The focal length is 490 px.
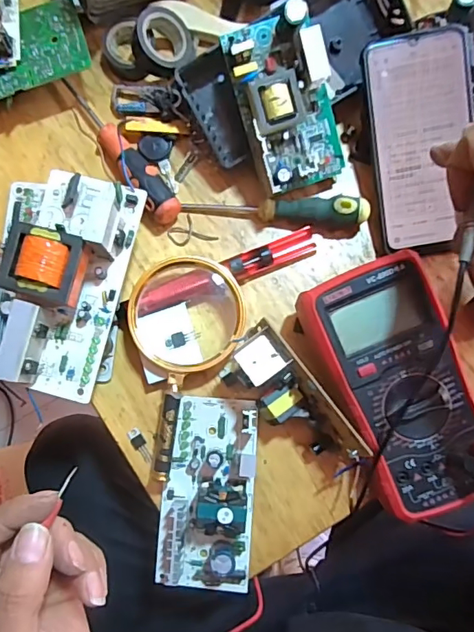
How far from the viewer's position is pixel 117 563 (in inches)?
18.37

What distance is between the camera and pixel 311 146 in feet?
1.35

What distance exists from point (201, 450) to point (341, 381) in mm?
121

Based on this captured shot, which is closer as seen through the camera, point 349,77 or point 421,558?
point 349,77

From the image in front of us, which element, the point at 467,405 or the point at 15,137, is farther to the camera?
the point at 15,137

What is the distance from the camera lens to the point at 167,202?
1.326 ft

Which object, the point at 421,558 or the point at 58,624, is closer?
the point at 58,624

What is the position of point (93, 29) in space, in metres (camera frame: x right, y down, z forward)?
(-0.127, -0.249, 0.441)

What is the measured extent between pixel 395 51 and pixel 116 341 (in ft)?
1.02

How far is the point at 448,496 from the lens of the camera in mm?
356

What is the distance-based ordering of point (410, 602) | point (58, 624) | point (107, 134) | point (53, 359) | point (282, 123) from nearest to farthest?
point (58, 624), point (53, 359), point (282, 123), point (107, 134), point (410, 602)

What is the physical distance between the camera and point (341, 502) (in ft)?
1.26

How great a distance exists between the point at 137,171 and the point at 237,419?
0.22 meters

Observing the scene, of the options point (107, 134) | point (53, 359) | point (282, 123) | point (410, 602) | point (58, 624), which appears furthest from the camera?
point (410, 602)

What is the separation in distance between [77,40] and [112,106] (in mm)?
56

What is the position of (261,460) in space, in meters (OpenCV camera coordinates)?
(0.019, 0.117, 0.389)

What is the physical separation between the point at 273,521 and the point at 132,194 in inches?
10.82

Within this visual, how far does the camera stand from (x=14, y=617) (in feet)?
0.69

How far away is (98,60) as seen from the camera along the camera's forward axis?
452 millimetres

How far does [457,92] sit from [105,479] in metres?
0.45

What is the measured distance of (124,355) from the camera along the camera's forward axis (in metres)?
0.40

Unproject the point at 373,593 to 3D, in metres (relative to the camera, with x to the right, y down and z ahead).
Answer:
(0.142, 0.294, 0.511)

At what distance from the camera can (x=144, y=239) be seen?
42.3 cm
